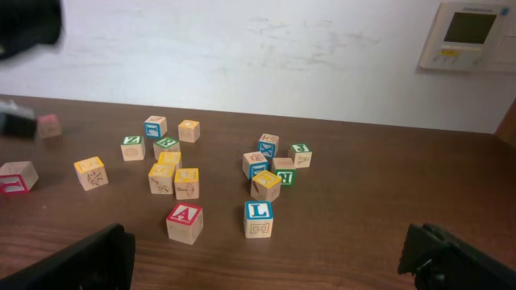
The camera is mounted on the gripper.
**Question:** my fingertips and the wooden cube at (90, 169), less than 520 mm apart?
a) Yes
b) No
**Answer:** a)

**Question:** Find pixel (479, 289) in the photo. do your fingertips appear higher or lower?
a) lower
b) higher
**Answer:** b)

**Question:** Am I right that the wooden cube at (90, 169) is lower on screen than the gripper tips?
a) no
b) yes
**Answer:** a)

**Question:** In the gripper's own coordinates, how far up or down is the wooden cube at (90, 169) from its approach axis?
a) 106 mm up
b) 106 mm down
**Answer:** b)

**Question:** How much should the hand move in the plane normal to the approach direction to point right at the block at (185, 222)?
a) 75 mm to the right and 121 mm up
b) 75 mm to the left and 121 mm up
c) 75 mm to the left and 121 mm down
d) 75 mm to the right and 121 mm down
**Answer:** c)

